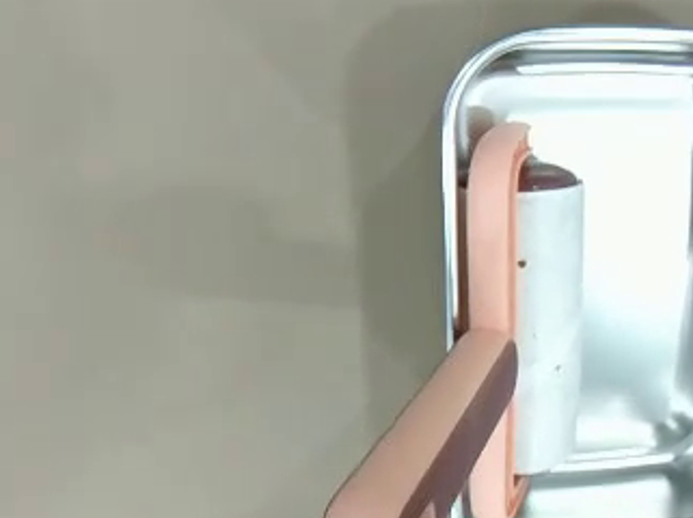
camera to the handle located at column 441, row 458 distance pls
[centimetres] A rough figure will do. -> Approximately 17 cm
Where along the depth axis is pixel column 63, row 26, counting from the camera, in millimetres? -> Approximately 269 mm
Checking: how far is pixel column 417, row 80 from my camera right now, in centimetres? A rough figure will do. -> Approximately 27 cm
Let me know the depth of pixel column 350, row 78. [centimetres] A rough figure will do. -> Approximately 27 cm
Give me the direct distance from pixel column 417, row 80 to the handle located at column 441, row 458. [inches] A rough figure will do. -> Approximately 6 in
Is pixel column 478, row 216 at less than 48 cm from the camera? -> Yes
